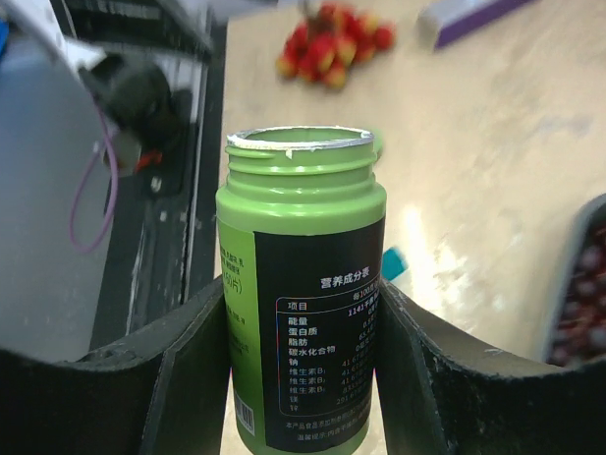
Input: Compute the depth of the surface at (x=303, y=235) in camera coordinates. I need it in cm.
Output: About 9.2 cm.
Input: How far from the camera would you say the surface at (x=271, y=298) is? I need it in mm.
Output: It's about 100 mm away.
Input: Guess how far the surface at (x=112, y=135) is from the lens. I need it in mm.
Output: It's 601 mm away.
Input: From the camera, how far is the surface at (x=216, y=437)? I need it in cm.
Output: It's roughly 11.1 cm from the lens.
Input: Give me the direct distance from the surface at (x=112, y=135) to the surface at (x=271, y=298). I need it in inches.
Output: It comes to 23.6 in.
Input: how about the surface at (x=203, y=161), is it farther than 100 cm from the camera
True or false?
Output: false
